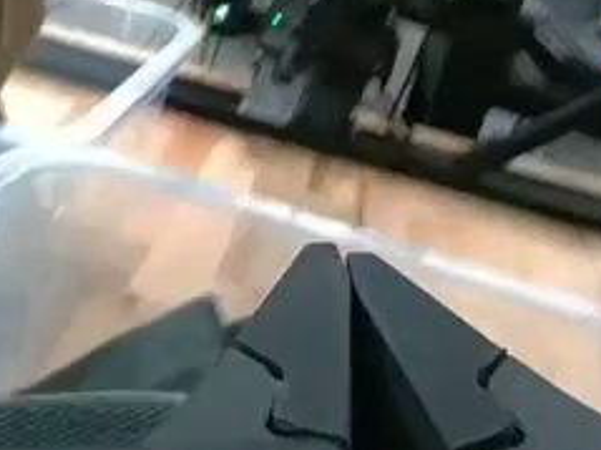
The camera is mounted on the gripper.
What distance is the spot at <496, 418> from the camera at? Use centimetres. 6.6 centimetres or so.
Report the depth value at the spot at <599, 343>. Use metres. The depth is 0.280 metres.
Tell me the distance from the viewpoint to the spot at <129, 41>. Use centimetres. Around 53.5 centimetres.
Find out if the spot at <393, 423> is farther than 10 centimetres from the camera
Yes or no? no
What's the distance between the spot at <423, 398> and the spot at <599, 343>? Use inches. It's about 9.0 inches.
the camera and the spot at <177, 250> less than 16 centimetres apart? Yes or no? no
